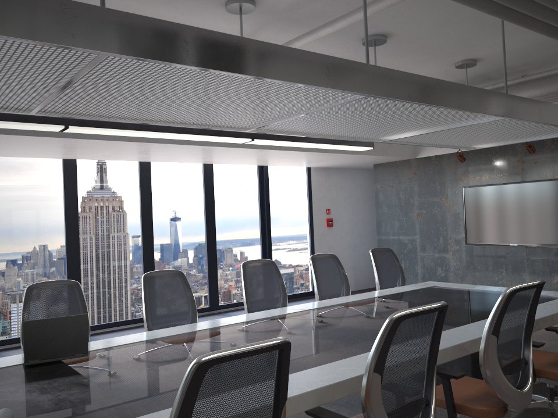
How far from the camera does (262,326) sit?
398 centimetres

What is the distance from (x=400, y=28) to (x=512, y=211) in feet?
13.1

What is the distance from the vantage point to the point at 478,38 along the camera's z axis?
5371 mm

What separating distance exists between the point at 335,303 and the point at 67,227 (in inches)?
173

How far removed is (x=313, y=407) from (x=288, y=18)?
134 inches

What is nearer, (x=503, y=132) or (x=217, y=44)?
(x=217, y=44)

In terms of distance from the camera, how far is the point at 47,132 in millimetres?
5411

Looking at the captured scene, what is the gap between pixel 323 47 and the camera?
5445 millimetres

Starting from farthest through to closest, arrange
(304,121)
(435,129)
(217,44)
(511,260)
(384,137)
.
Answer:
(511,260)
(384,137)
(435,129)
(304,121)
(217,44)

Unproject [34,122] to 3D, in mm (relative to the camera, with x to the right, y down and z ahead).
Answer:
(-2074, -736, 4350)

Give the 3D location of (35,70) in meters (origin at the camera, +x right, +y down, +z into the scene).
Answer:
(-1.14, -0.65, 2.39)

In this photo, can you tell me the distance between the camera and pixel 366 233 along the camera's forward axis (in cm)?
1108

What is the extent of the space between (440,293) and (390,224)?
4601 mm

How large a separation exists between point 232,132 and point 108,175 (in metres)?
3.03

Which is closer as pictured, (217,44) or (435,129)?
(217,44)

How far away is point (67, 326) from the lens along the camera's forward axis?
317 cm

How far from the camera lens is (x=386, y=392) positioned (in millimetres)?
2381

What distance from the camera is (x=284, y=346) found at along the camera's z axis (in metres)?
1.80

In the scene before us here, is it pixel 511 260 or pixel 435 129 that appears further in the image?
pixel 511 260

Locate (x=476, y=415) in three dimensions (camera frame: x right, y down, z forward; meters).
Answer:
(1.11, 1.16, 2.91)

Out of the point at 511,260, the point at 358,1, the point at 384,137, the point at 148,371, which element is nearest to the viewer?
the point at 148,371

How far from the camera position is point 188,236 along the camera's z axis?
8.56m

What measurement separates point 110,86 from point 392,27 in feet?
10.4
